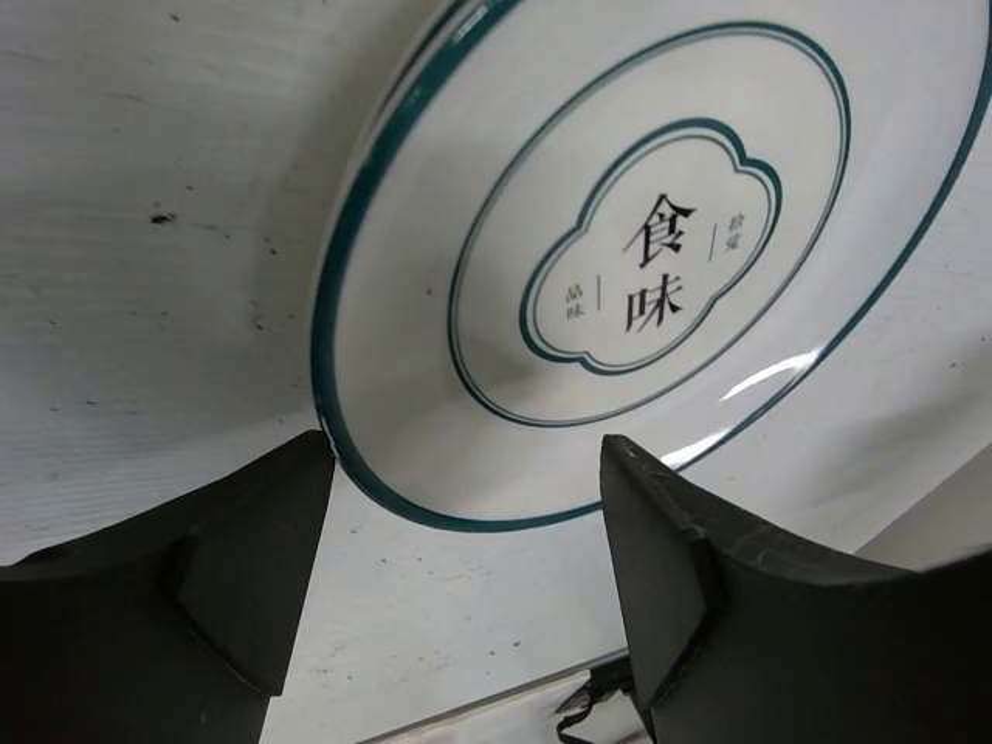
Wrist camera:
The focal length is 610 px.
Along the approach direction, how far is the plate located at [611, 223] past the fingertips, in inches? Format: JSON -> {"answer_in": 1.4}
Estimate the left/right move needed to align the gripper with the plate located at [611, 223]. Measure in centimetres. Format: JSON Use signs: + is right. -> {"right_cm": 3.5}
